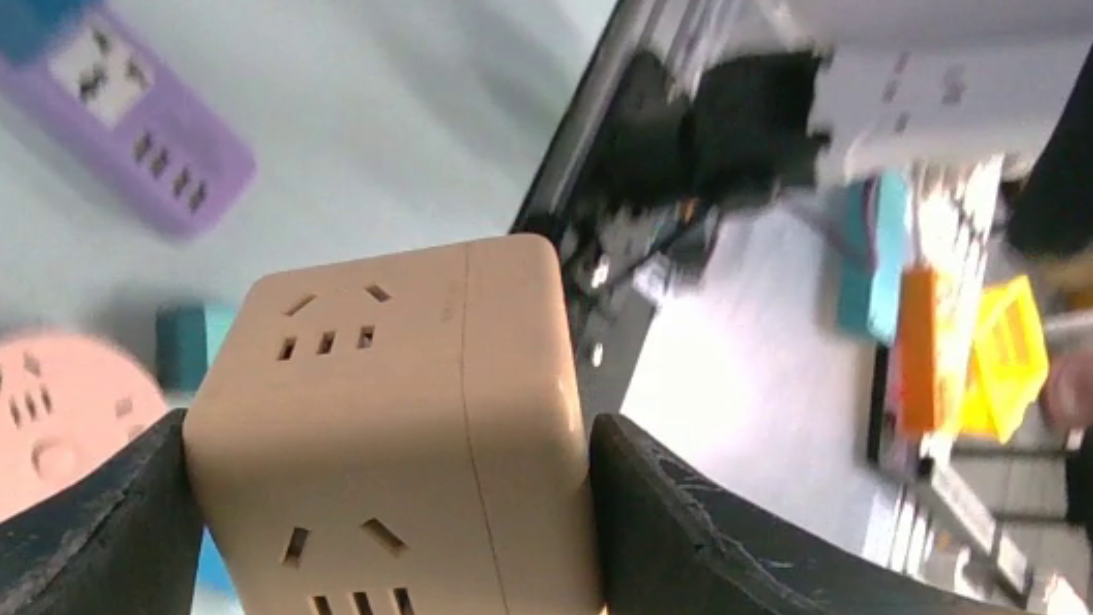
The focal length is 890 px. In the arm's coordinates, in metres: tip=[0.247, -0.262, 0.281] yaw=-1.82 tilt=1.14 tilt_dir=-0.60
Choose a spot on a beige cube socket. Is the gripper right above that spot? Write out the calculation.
Beige cube socket: at (383, 417)
Where the gripper would land: (403, 432)
Offset right in the picture ~ -0.019 m
Offset up in the picture ~ 0.001 m
Picture right, in the arm's axes = (cos(yaw), sin(yaw)) = (cos(-1.82), sin(-1.82)) = (-0.247, -0.969)
Picture up, in the arm's axes = (-sin(yaw), cos(yaw)) = (0.969, -0.247)
Move = offset right * picture right + offset up * picture up = -0.019 * (-0.247, -0.969) + 0.001 * (0.969, -0.247) = (0.006, 0.018) m
New position = tip + move = (0.247, -0.262) + (0.006, 0.018) = (0.253, -0.244) m
Distance to move = sqrt(0.006**2 + 0.018**2) = 0.019 m
Lined up (within 0.02 m)? 0.019 < 0.02, so yes
